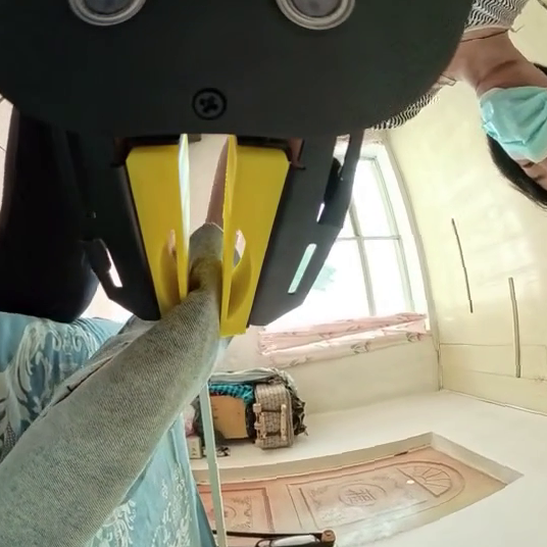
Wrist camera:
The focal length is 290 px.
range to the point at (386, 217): 3.58 metres
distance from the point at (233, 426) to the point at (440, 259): 2.68 metres
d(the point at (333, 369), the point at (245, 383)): 0.97 metres
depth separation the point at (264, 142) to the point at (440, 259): 2.87 metres
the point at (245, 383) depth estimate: 2.12 metres
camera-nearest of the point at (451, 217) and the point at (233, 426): the point at (233, 426)
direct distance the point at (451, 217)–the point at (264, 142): 3.27 metres
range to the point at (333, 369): 2.67 metres
